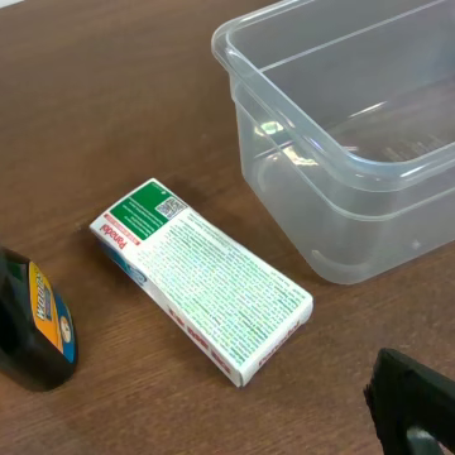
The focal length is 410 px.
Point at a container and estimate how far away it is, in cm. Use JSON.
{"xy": [408, 121], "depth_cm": 29.1}
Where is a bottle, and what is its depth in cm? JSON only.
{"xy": [10, 315], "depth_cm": 16.4}
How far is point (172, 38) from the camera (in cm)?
41.0
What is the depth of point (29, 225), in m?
0.285
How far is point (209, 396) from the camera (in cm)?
20.0
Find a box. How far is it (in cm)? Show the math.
Pixel: (234, 303)
Endpoints: (163, 309), (232, 240)
Size in pixels = sqrt((232 - 163)^2 + (309 - 240)^2) = 98 px
Real size ≈ 5.1 cm
Distance = focal length * real size / size in pixels = 410 * 5.1 / 98 = 21.3 cm
